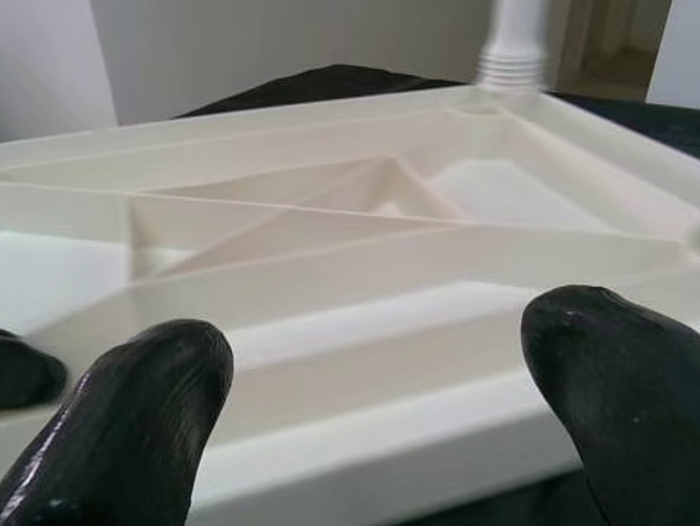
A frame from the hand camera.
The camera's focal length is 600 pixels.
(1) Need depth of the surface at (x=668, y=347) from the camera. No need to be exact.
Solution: 3 inches
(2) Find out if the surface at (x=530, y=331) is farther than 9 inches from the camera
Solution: no
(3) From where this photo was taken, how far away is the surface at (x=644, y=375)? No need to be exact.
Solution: 3 inches
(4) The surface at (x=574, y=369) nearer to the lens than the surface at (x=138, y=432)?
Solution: no
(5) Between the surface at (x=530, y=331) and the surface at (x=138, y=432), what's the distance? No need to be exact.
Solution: 3 inches
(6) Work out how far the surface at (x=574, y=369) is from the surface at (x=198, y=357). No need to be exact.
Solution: 2 inches
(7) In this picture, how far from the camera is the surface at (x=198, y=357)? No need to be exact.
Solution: 3 inches
